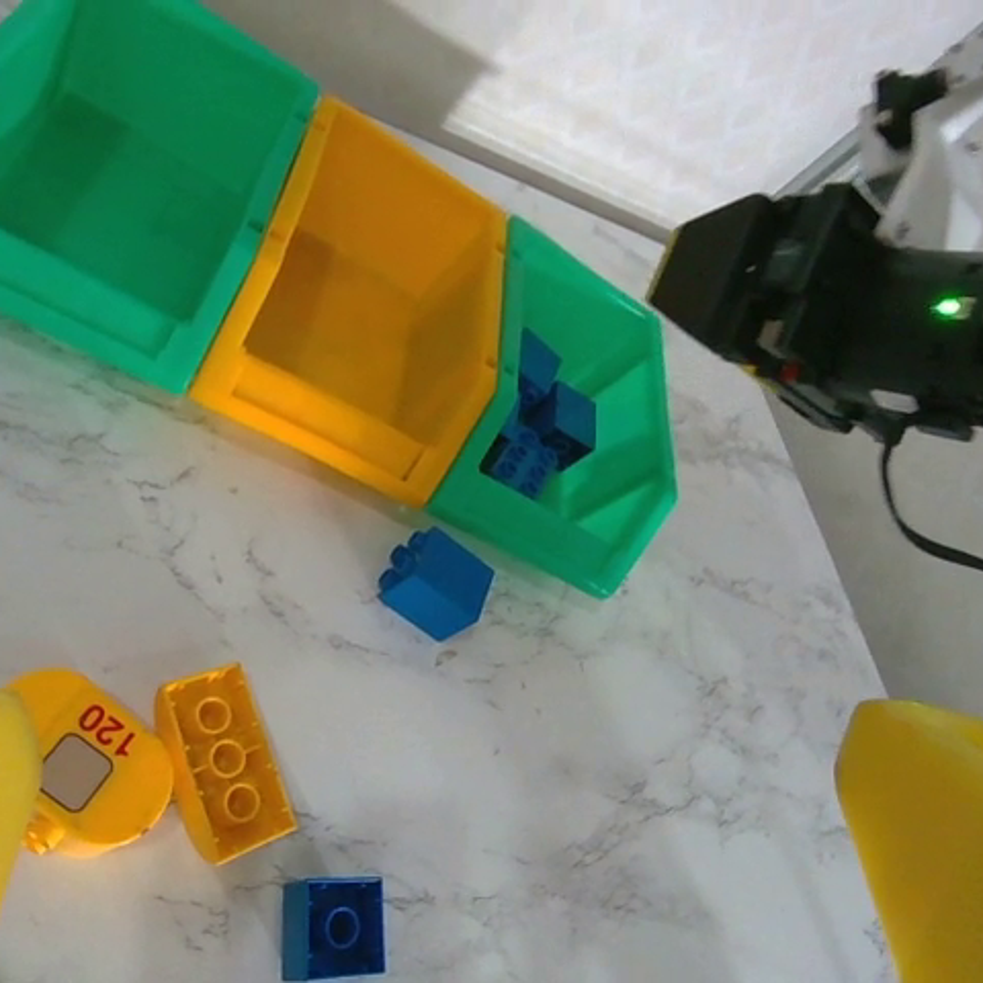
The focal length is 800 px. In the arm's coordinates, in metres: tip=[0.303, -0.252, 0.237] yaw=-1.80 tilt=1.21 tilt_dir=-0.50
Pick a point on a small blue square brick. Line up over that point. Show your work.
Small blue square brick: pixel (334, 936)
Where the gripper would land: (23, 912)
Gap right in the image ≈ 0.100 m
Gap up in the image ≈ -0.001 m
Image right, in the arm's axes = (cos(yaw), sin(yaw)) = (cos(-1.80), sin(-1.80)) = (-0.227, -0.974)
Image up, in the arm's axes = (-sin(yaw), cos(yaw)) = (0.974, -0.227)
Move = gap right * image right + gap up * image up = 0.100 * (-0.227, -0.974) + (-0.001) * (0.974, -0.227) = (-0.024, -0.097) m
Target = tip + move = (0.303, -0.252) + (-0.024, -0.097) = (0.279, -0.349) m
Length of the move = sqrt((-0.024)^2 + (-0.097)^2) = 0.100 m
Lined up to begin with (within 0.02 m)? 0.100 >= 0.02, so no
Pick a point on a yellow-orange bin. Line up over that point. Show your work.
Yellow-orange bin: pixel (357, 347)
Where the gripper would land: (23, 912)
Gap right in the image ≈ 0.090 m
Gap up in the image ≈ 0.287 m
Image right, in the arm's axes = (cos(yaw), sin(yaw)) = (cos(-1.80), sin(-1.80)) = (-0.227, -0.974)
Image up, in the arm's axes = (-sin(yaw), cos(yaw)) = (0.974, -0.227)
Move = gap right * image right + gap up * image up = 0.090 * (-0.227, -0.974) + 0.287 * (0.974, -0.227) = (0.259, -0.153) m
Target = tip + move = (0.303, -0.252) + (0.259, -0.153) = (0.562, -0.405) m
Length of the move = sqrt(0.259^2 + (-0.153)^2) = 0.301 m
Lined up to begin with (within 0.02 m)? 0.301 >= 0.02, so no
